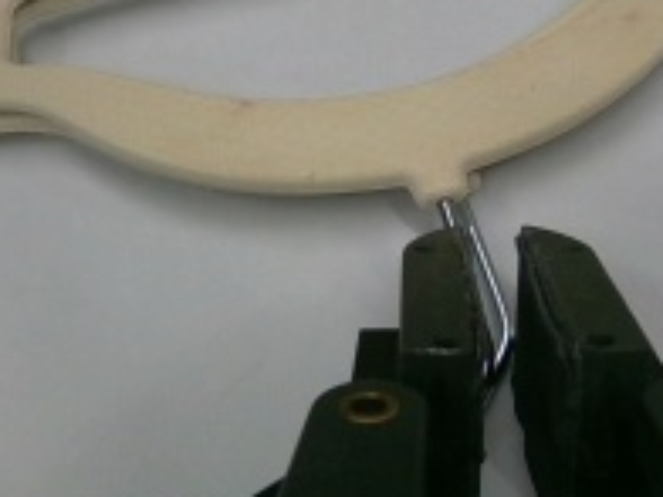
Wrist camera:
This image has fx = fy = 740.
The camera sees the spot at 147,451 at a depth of 11.2 cm.
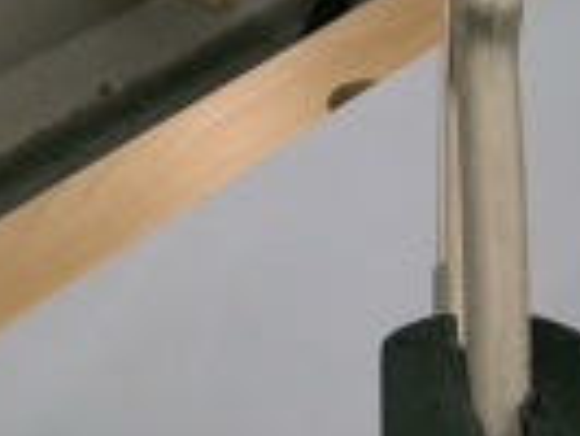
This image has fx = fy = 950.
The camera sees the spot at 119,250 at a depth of 51.0 cm.
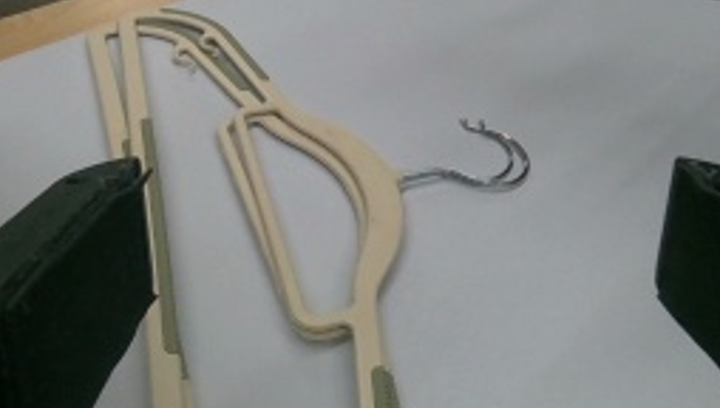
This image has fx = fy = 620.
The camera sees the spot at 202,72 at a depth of 39.2 cm.
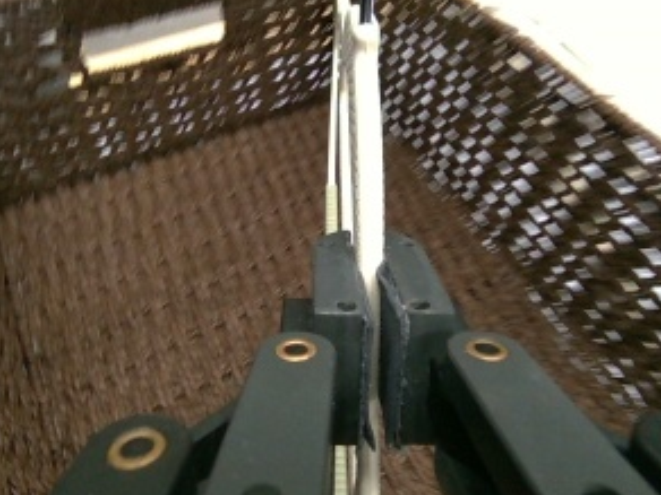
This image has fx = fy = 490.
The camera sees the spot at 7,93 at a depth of 24.5 cm.
